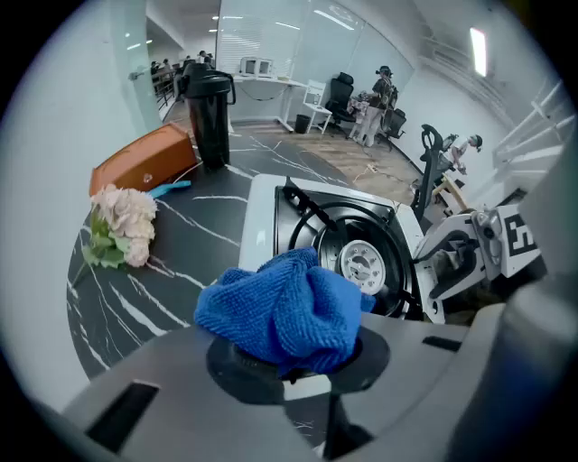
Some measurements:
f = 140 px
1. Is the spot at (410, 240) nearer to the camera than the black burner well at (395, 272), or the other way round? Tell me briefly.
Closer: the black burner well at (395, 272)
2. Is the spot at (358, 277) nearer to the camera than the spot at (172, 193), or the other way round? Tell me briefly.
Closer: the spot at (358, 277)
3. Is the spot at (280, 114) nearer to the camera than the white portable gas stove at (260, 226), or the other way round? Tell me briefly.
Closer: the white portable gas stove at (260, 226)
4. Is the spot at (252, 135) nearer to the camera than the spot at (335, 263), or the other way round? Tell me briefly.
Closer: the spot at (335, 263)
5. More than 19 cm between the camera and the spot at (383, 298)? True or false?
false
